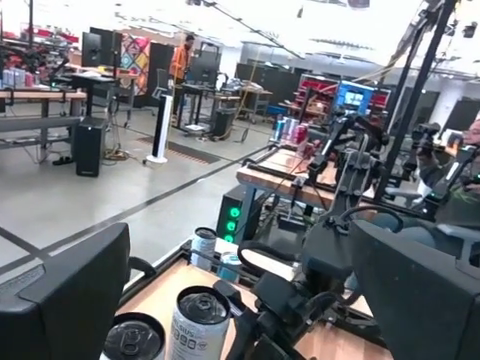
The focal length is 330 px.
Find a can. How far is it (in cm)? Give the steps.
Pixel: (202, 306)
Edges: (172, 321), (227, 328)
Span in the image = sqrt((227 - 172)**2 + (328 - 321)**2) = 55 px
True span ~ 5.4 cm
Distance from the camera = focal length * true span / span in the image = 330 * 5.4 / 55 = 32.4 cm
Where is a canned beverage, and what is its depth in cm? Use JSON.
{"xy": [204, 238], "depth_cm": 74.0}
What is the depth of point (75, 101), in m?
3.80
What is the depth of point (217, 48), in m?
5.27
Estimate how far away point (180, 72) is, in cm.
534.8
